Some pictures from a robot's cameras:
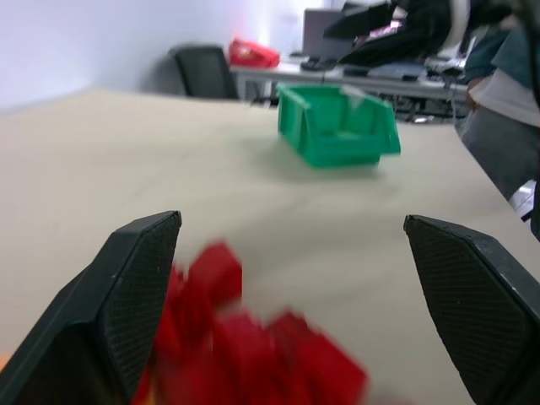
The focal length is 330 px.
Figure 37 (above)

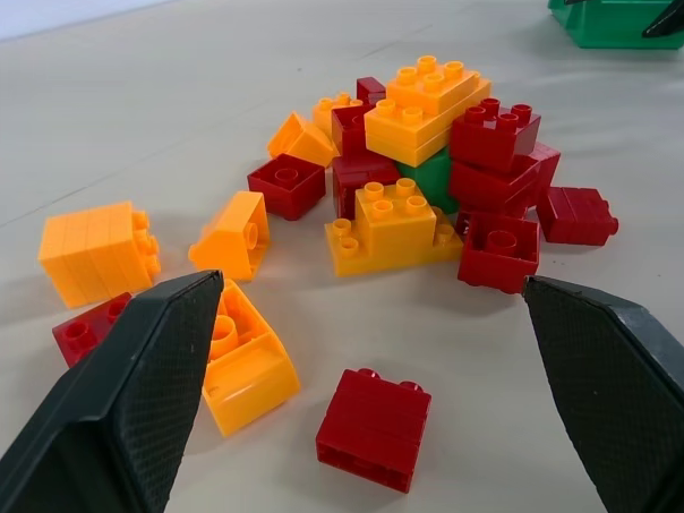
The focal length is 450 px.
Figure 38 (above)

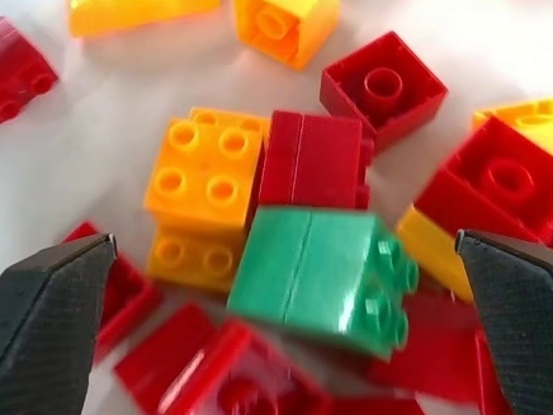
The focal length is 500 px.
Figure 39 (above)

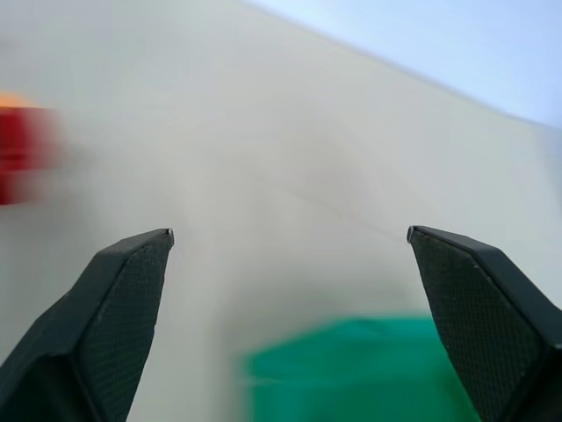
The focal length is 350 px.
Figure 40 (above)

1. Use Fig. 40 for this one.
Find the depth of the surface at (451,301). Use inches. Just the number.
3.1
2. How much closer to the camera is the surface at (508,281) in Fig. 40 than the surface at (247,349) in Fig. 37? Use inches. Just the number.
3.5
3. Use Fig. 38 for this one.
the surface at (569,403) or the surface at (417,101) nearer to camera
surface at (569,403)
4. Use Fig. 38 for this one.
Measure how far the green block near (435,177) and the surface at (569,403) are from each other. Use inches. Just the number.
5.6
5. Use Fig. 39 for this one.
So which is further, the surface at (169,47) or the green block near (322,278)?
surface at (169,47)
